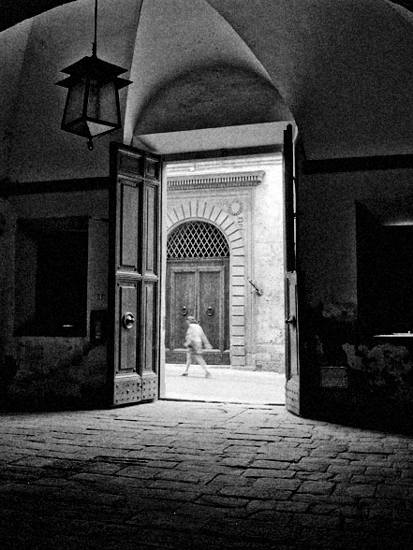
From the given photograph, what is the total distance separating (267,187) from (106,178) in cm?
790

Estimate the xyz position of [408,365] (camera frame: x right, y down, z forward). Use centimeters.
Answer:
(240, 107, 715)

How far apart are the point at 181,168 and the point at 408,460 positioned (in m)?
12.3

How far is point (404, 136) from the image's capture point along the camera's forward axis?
24.1 feet

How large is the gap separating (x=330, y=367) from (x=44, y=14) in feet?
19.1

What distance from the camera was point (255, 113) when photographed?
8453 mm

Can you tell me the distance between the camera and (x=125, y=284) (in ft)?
27.4

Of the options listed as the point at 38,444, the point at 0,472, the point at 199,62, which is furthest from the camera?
the point at 199,62

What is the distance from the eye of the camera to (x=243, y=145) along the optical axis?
9193 millimetres

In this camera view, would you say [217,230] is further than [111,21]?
Yes

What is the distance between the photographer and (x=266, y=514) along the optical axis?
367 cm

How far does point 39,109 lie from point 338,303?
5.16m

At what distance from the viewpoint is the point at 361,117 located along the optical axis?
7438 mm

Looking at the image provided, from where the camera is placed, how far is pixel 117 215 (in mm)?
8228

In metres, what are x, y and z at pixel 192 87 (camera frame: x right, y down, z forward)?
(-0.21, -2.78, 8.81)

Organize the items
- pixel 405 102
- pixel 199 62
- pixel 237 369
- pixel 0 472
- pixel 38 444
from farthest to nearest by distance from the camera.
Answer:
pixel 237 369, pixel 199 62, pixel 405 102, pixel 38 444, pixel 0 472

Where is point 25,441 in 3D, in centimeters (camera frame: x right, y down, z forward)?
(-179, 166, 596)

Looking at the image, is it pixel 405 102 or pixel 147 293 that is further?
pixel 147 293

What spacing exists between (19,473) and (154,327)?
4.46 meters

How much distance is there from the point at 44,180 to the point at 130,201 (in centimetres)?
153

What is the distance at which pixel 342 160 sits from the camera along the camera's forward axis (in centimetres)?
760

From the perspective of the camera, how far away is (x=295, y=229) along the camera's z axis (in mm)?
7527
